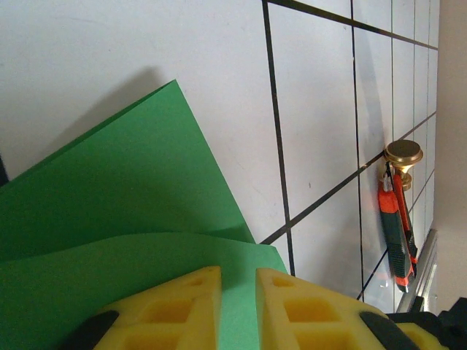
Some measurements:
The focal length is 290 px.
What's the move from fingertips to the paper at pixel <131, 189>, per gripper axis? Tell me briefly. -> 2.7 centimetres left, 3.7 centimetres up and 0.5 centimetres back.
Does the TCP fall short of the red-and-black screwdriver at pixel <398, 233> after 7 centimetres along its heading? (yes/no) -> yes
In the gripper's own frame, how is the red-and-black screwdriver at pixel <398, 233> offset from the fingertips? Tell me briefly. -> Go 15.0 centimetres right, 9.2 centimetres down and 14.4 centimetres forward.
